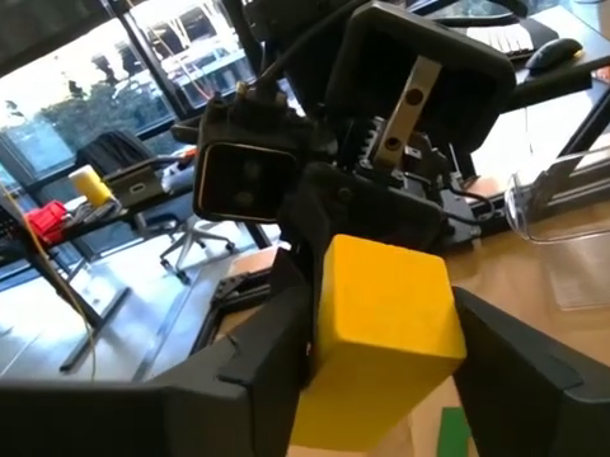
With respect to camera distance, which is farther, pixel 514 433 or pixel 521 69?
pixel 521 69

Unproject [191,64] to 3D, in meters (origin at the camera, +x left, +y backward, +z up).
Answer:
(0.888, -3.324, 1.297)

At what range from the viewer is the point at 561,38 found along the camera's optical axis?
0.818m

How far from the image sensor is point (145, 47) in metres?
3.269

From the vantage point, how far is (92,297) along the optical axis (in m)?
3.597

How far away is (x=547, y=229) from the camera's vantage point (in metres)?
0.524

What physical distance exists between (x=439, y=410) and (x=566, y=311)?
173mm

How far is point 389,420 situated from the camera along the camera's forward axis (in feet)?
0.344

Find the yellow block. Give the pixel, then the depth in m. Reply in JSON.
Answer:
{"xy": [388, 317], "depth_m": 0.085}

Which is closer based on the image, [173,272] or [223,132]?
[223,132]

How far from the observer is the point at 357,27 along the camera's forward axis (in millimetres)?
167

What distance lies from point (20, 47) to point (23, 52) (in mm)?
37

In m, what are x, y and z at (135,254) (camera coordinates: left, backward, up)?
(1.603, -4.048, -0.249)

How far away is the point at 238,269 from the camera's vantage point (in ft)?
2.606

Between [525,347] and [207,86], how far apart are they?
3.604 m

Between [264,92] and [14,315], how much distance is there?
15.238ft

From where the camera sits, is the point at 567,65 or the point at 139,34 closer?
the point at 567,65

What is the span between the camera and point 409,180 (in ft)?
0.624
